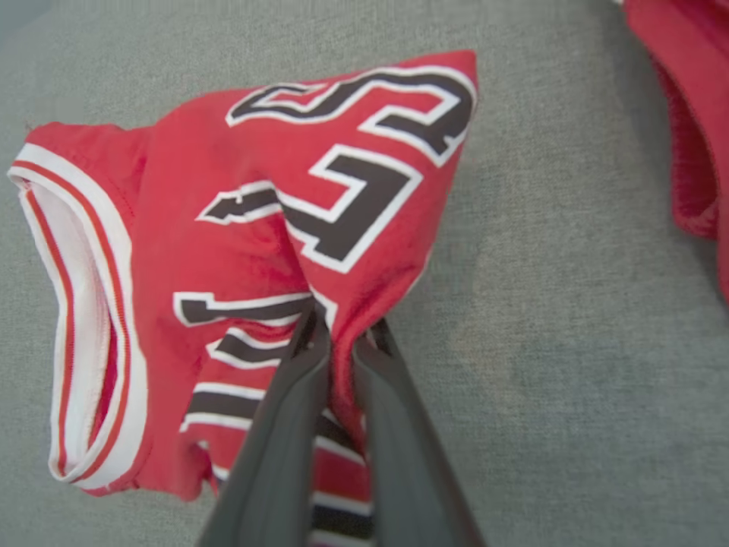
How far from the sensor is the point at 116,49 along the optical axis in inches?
8.85

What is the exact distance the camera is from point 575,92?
0.14 meters

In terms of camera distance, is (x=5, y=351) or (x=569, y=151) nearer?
(x=569, y=151)

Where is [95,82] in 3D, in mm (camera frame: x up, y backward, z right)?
(127, -226, -177)

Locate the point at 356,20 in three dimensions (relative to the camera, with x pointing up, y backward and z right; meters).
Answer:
(0.118, -0.174, -0.004)

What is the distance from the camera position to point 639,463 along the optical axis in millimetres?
124

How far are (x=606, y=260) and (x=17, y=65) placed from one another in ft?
1.38

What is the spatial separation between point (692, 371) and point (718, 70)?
87mm

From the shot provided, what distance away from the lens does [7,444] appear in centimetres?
20.4

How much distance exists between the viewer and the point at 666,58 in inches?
4.01

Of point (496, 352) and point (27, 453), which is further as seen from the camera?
point (27, 453)

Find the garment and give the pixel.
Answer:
(265,227)

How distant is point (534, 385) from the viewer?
0.13 m

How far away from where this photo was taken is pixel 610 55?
0.14 metres

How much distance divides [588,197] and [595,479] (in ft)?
0.31

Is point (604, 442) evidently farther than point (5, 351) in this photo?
No

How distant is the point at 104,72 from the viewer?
0.23 m

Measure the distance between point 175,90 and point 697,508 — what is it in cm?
28.1
